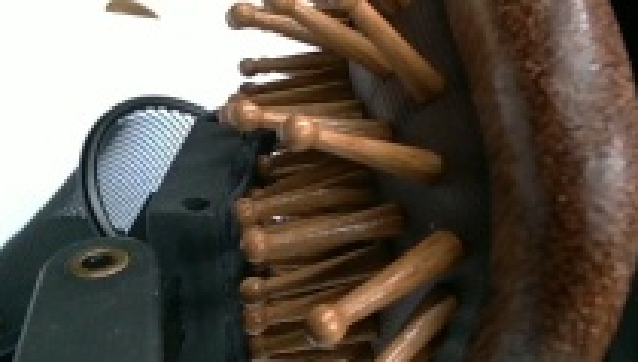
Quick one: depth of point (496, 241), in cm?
6.5 centimetres
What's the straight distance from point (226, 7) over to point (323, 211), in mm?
483 millimetres
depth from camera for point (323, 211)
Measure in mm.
89 millimetres
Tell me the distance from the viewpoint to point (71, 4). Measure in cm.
39.8 centimetres
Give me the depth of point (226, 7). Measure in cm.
54.2 centimetres
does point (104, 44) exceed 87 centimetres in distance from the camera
No
